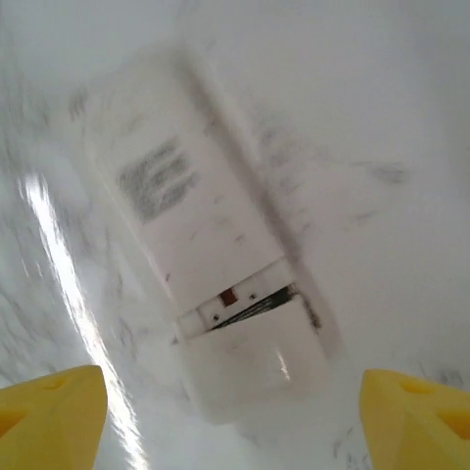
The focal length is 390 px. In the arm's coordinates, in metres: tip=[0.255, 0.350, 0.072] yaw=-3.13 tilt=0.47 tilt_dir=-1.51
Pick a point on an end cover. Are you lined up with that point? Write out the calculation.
End cover: pixel (256, 362)
Where the gripper would land: (236, 344)
Error right in the picture ≈ 0.007 m
Error up in the picture ≈ -0.006 m
Picture right, in the arm's axes = (cos(yaw), sin(yaw)) = (cos(-3.13), sin(-3.13)) = (-1.000, -0.012)
Picture up, in the arm's axes = (-sin(yaw), cos(yaw)) = (0.012, -1.000)
Move = error right * picture right + error up * picture up = 0.007 * (-1.000, -0.012) + (-0.006) * (0.012, -1.000) = (-0.007, 0.006) m
New position = tip + move = (0.255, 0.350) + (-0.007, 0.006) = (0.248, 0.356) m
Length of the move = sqrt((-0.007)^2 + 0.006^2) = 0.009 m
Lined up (within 0.02 m)? 0.009 < 0.02, so yes
